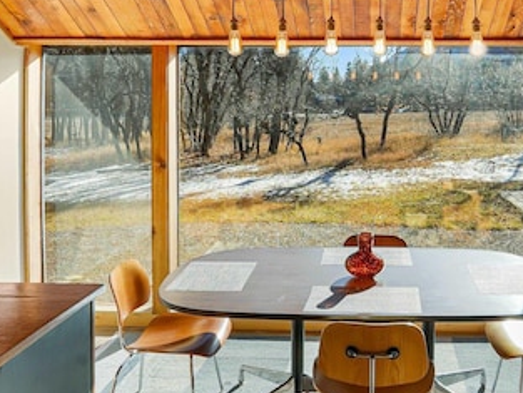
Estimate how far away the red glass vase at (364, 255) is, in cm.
304.9
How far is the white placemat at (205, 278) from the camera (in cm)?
308.8
